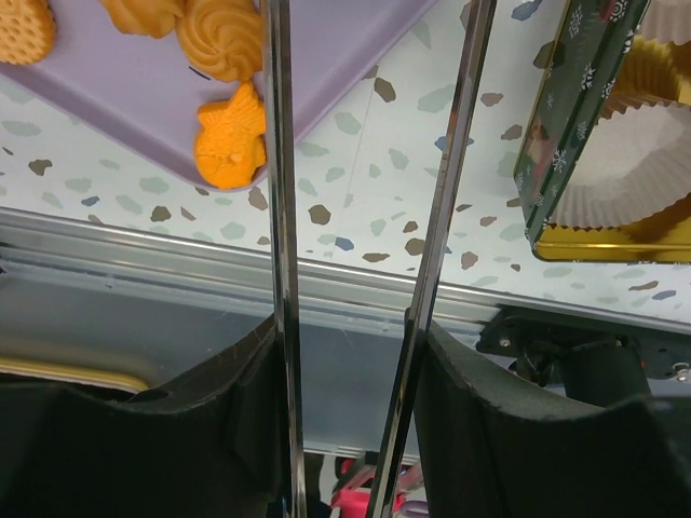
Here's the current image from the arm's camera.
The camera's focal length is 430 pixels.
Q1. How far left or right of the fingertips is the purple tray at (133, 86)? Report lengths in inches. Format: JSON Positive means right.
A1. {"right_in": -4.2}

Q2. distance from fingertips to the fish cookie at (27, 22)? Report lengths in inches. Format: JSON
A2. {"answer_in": 7.1}

